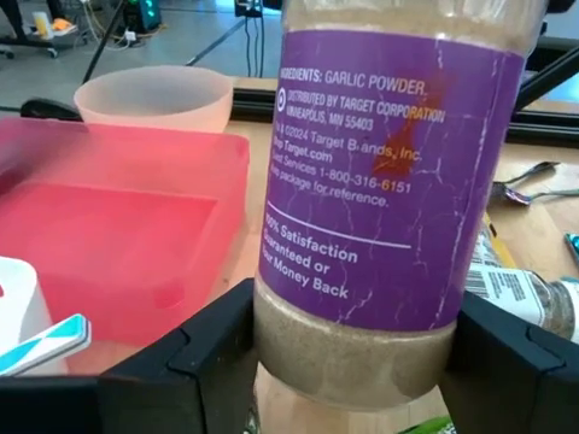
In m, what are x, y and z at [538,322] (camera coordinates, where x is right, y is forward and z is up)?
(0.146, 0.223, -0.062)

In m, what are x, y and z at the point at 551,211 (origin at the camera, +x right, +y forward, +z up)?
(0.259, 0.375, 0.005)

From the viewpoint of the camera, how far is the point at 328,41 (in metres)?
0.065

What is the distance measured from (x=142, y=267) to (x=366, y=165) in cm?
28.3

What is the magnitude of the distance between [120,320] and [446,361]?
0.210 metres

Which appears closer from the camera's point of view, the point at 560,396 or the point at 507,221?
the point at 560,396

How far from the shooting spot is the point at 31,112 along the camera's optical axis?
0.480m

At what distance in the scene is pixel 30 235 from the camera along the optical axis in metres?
0.342

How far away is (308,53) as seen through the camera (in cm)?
6.8

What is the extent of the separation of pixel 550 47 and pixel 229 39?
3.775m

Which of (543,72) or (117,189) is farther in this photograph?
(543,72)

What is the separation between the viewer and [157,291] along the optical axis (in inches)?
8.56

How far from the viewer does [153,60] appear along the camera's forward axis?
3433 mm

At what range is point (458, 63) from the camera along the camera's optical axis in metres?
0.061

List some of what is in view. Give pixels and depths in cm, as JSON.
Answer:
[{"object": "garlic powder jar", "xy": [381, 181], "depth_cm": 6.6}]

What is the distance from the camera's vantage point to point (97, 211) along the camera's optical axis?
14.60 inches

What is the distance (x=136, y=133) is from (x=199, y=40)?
4046mm

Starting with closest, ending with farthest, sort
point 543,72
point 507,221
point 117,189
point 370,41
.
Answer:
point 370,41
point 507,221
point 117,189
point 543,72
